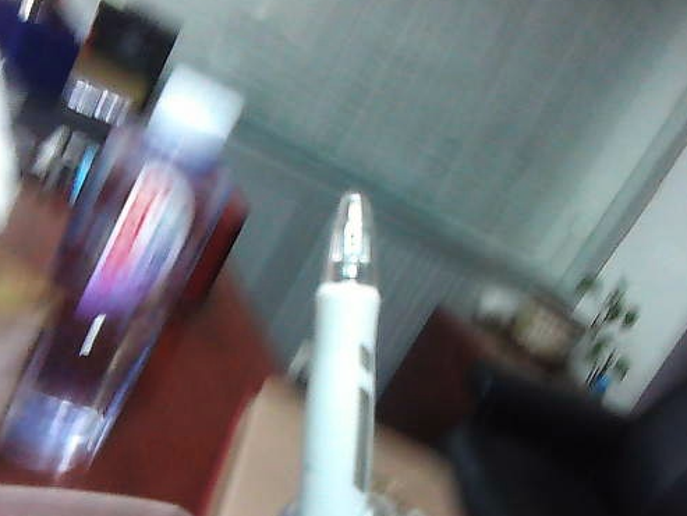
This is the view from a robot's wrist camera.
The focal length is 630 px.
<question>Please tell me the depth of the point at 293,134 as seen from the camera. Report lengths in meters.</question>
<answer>Estimated at 1.350 m.</answer>
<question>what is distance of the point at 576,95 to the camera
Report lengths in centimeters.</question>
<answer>That's 153.8 cm.</answer>
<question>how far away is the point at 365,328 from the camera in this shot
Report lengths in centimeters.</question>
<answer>The depth is 10.3 cm.</answer>
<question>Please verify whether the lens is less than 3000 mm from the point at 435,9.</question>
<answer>Yes.</answer>
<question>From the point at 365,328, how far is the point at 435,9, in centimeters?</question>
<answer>The distance is about 137.2 cm.</answer>
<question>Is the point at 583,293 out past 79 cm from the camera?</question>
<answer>Yes.</answer>
